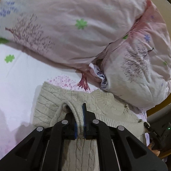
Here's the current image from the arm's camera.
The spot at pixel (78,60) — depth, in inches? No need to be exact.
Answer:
8 inches from the camera.
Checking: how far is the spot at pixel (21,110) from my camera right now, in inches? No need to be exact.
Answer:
Depth: 4 inches.
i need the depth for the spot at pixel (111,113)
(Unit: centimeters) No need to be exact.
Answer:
23 centimeters, roughly.
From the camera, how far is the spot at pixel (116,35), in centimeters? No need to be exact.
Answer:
Approximately 16 centimeters.
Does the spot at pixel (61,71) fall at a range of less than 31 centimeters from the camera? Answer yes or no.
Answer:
Yes.
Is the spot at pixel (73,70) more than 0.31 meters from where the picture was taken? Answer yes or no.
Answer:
No.
